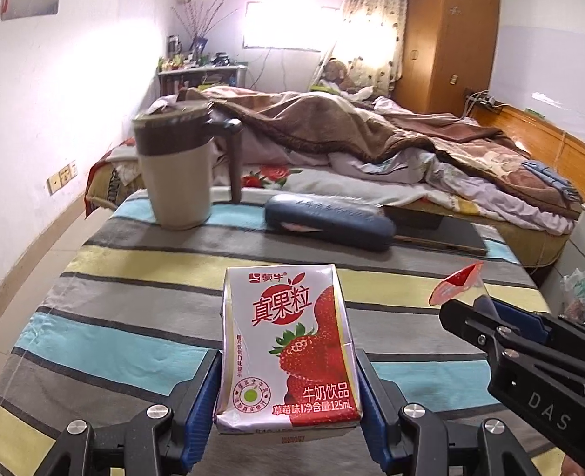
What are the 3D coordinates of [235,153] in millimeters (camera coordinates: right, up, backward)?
(-55, 86, -273)

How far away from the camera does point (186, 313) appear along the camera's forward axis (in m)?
0.209

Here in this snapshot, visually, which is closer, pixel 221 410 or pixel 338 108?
pixel 221 410

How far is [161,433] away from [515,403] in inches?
4.60

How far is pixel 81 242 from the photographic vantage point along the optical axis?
1.082 m

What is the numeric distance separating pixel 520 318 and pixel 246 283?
0.158 meters

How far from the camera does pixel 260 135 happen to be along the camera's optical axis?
0.727 meters

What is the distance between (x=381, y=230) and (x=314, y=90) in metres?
2.422

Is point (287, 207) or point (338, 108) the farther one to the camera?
point (338, 108)

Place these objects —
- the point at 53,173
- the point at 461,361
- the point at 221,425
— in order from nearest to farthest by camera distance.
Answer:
the point at 221,425 < the point at 461,361 < the point at 53,173

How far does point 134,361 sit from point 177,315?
5.1 centimetres

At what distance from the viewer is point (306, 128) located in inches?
31.15

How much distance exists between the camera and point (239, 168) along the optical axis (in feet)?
0.940

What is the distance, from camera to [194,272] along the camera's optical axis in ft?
0.816

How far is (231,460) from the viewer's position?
12.2 cm

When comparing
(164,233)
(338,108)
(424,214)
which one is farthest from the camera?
(338,108)

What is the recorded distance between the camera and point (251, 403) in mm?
83

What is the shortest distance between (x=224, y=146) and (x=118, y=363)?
25.33 inches

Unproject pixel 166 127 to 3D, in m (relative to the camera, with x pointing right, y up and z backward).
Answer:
(-0.116, 0.109, -0.239)

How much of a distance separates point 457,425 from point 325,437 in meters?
0.050

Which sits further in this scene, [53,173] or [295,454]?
[53,173]

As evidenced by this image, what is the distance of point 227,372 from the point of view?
9.1 centimetres

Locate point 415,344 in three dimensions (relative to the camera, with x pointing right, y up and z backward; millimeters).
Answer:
(100, -83, -204)
